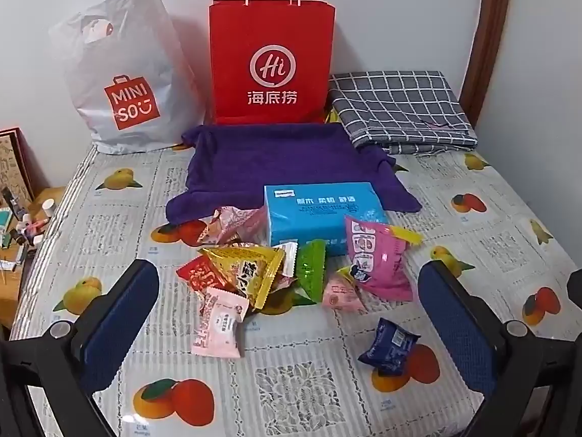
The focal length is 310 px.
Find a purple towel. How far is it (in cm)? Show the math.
Pixel: (234, 161)
Opposite edges: (187, 174), (393, 164)
Span in the image = √((393 - 187)² + (174 - 164)²) = 206 px
Physical span ≈ 35.0 cm
Distance = focal length × physical span / span in the image = 310 × 35.0 / 206 = 52.7 cm
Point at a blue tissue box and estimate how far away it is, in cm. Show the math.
Pixel: (304, 213)
Opposite edges: (268, 221), (385, 217)
Span in the image = √((385 - 268)² + (221 - 217)²) = 117 px
Physical span ≈ 15.2 cm
Distance = focal length × physical span / span in the image = 310 × 15.2 / 117 = 40.3 cm
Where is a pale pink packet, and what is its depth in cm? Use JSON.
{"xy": [225, 309], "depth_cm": 30.6}
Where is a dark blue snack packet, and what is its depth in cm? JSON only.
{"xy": [388, 353], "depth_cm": 27.7}
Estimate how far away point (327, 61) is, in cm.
56.9
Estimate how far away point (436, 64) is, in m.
0.740
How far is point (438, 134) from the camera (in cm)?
61.9
